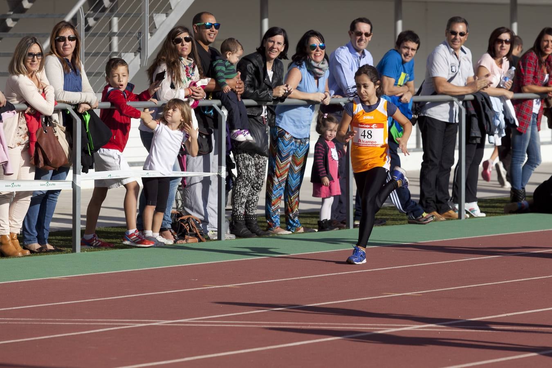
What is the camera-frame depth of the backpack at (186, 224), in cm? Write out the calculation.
Edges: (171, 232), (202, 232)
True size across the view ≈ 29.1 cm
Size in pixels = 202 − 171 = 31 px
Focal length ≈ 2170 px
Distance from the camera = focal length × true size / size in pixels = 2170 × 29.1 / 31 = 2037.0 cm
